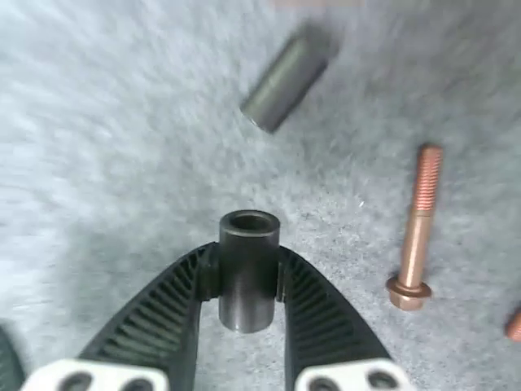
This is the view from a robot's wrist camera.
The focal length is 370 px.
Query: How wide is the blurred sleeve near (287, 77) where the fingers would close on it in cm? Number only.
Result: 1.7
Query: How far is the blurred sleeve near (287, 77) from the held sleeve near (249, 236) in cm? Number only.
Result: 6.4
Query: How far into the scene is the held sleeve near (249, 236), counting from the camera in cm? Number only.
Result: 10.9
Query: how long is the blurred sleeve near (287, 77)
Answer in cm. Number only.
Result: 4.7
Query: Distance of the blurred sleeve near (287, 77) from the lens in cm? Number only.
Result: 13.6
